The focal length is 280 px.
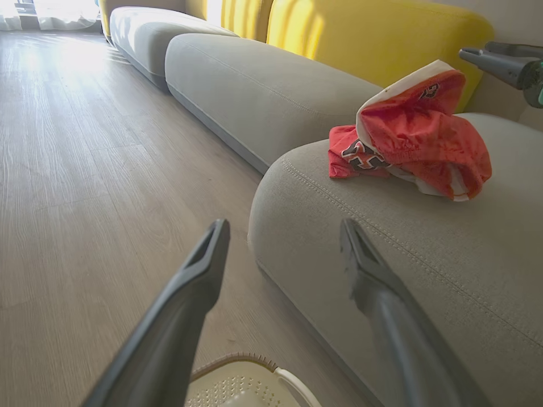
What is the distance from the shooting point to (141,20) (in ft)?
5.463

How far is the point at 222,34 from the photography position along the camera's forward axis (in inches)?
60.19

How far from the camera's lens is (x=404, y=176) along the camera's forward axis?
42.1 cm

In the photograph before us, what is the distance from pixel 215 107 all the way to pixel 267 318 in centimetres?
84.0

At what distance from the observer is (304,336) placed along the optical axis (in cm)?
59.0

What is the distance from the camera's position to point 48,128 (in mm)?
1160

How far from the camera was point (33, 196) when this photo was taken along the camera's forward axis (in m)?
0.833

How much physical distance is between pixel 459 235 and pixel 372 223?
0.112m

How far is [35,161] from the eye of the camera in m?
0.968

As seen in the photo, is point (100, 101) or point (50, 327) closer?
point (50, 327)

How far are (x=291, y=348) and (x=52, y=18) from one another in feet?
12.245

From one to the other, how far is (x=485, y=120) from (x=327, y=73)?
0.572 m

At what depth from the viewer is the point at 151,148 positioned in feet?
3.745

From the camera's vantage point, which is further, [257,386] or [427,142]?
[257,386]

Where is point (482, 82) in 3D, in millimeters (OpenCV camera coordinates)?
(896, -515, 1080)

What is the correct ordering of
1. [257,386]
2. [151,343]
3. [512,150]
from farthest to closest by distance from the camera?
[512,150]
[257,386]
[151,343]

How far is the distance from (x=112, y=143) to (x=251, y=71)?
2.057 feet

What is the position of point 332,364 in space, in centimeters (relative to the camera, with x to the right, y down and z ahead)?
(12.2, 32.1, 55.2)

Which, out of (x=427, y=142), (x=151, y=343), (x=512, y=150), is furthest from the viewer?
(x=512, y=150)

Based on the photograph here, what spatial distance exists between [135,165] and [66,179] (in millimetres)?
209

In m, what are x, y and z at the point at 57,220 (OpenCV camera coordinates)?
(-0.572, 0.046, 0.771)

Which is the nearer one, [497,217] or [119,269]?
[497,217]

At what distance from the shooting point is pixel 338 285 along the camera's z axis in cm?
41.5
